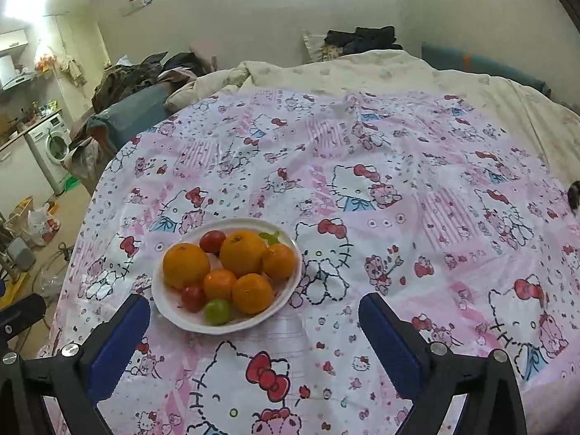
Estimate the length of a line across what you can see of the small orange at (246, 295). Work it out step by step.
Physical size ≈ 4.6 cm
Edge pixels: (233, 303), (270, 284)
Size in pixels = √((270 - 233)² + (303 - 284)²) = 42 px
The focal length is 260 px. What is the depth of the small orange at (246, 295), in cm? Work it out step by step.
Distance = focal length · physical size / size in pixels = 260 · 4.6 / 42 = 28.5 cm
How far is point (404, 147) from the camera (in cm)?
43.8
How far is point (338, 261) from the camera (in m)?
0.305
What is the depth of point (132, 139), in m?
0.577
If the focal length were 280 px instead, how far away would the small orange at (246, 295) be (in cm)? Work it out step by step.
Distance = focal length · physical size / size in pixels = 280 · 4.6 / 42 = 30.7 cm
